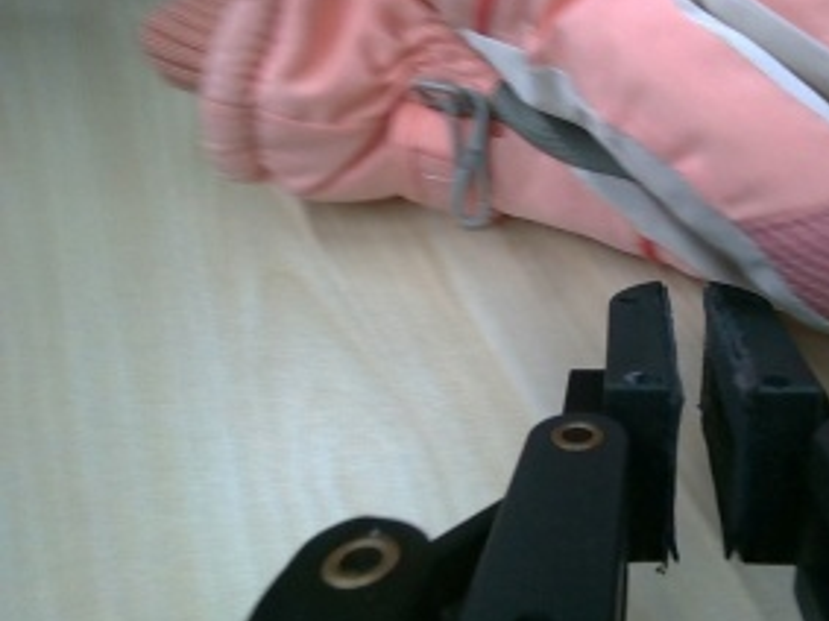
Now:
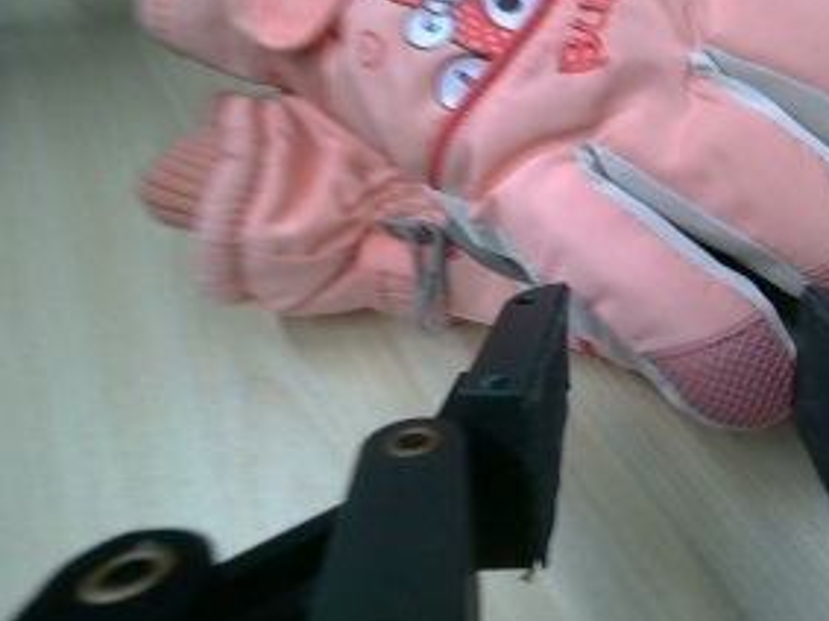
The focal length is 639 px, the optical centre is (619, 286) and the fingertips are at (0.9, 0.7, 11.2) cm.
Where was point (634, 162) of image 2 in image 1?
out of view
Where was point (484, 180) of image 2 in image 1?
[550, 4]
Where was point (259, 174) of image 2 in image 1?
[276, 20]
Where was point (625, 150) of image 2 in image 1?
out of view
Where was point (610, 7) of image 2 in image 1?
out of view
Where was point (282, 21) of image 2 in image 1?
out of view
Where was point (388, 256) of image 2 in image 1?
[423, 131]
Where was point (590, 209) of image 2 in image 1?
[679, 40]
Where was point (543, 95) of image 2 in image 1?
out of view
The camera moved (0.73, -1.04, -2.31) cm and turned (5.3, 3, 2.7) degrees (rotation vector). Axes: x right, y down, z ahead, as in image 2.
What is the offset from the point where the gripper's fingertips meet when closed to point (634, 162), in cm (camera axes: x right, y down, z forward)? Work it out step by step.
In image 1: out of view, so can't triangulate
Depth by eye ≈ 12.1 cm
Right of the camera = (x - centre x) × depth / focal length = (634 - 619) × 12.1 / 639 = 0.3 cm
Down from the camera = (y - centre y) × depth / focal length = (162 - 286) × 12.1 / 639 = -2.3 cm
From the fingertips = (right, down, depth) - fingertips = (0.3, -2.3, 12.1) - (0.9, 0.7, 11.2) = (-0.6, -3.0, 0.9) cm
If I closed now, would that point be between the fingertips? no
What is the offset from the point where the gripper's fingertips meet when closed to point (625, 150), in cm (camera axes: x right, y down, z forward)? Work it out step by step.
In image 1: out of view, so can't triangulate
Depth by eye ≈ 12.2 cm
Right of the camera = (x - centre x) × depth / focal length = (625 - 619) × 12.2 / 639 = 0.1 cm
Down from the camera = (y - centre y) × depth / focal length = (150 - 286) × 12.2 / 639 = -2.6 cm
From the fingertips = (right, down, depth) - fingertips = (0.1, -2.6, 12.2) - (0.9, 0.7, 11.2) = (-0.8, -3.3, 1.0) cm
If I closed now, would that point be between the fingertips? no
